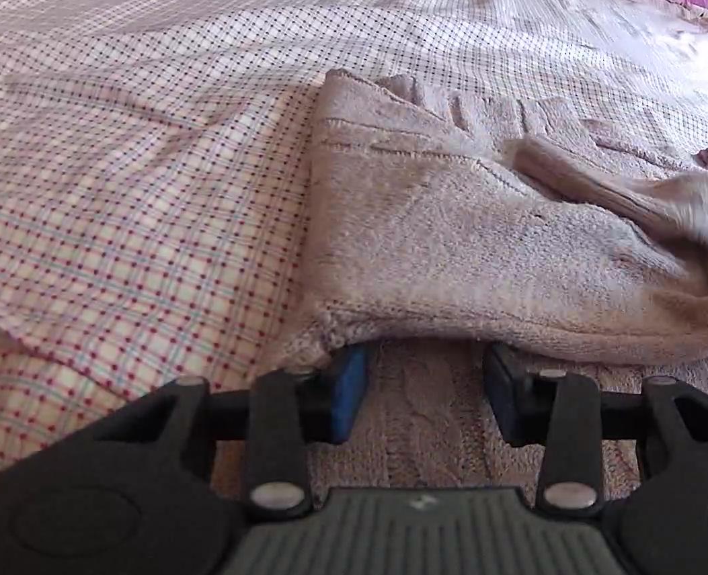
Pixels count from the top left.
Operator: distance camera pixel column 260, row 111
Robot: Roughly 24.8 centimeters.
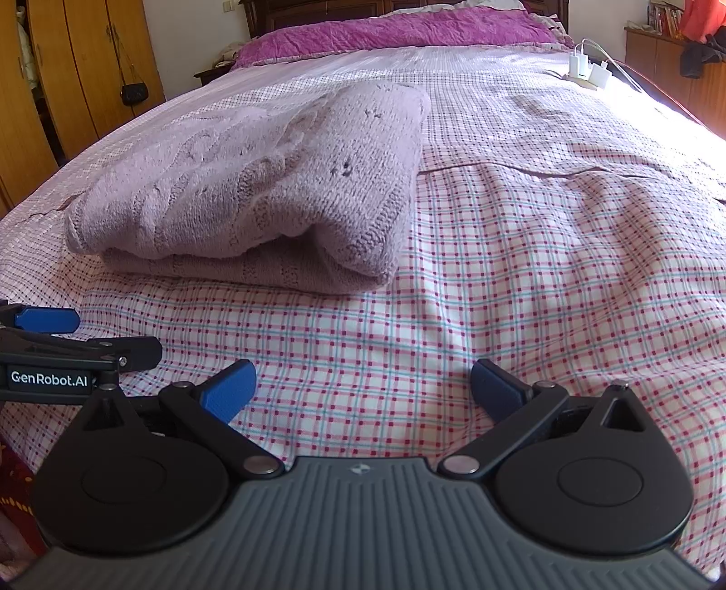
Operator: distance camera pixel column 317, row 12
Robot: Roughly 161.8 centimeters.
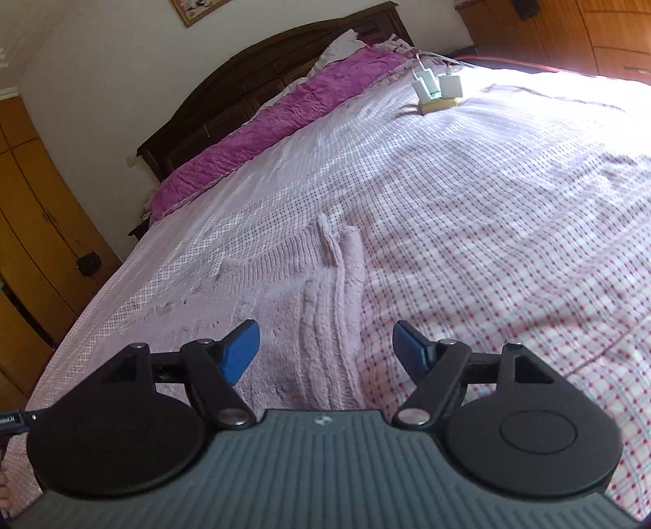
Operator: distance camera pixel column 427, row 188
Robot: Roughly 30.0 centimeters.
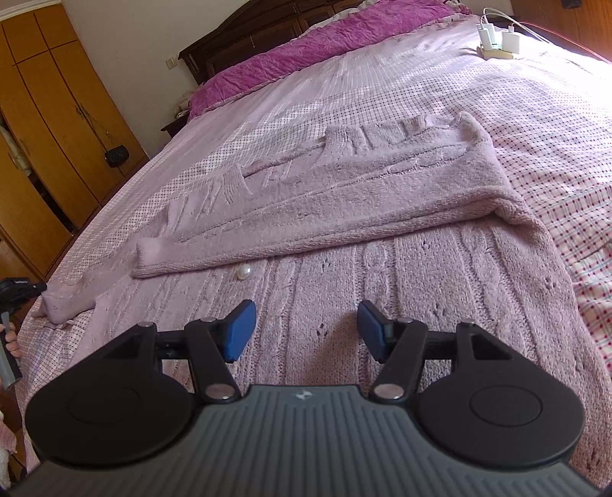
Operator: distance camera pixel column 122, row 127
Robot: Roughly 218.1 centimeters.
